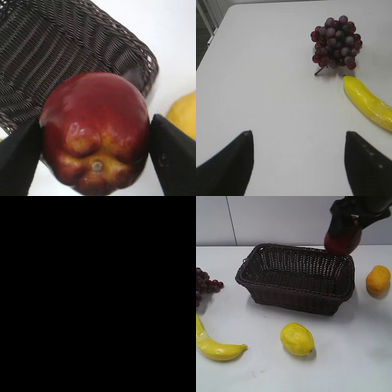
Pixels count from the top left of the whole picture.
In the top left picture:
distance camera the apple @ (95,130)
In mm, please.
93

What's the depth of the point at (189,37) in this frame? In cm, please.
32.6

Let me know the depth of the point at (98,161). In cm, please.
9.8

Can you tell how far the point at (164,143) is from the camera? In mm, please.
100

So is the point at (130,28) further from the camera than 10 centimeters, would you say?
yes

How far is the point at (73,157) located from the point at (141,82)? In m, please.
0.180

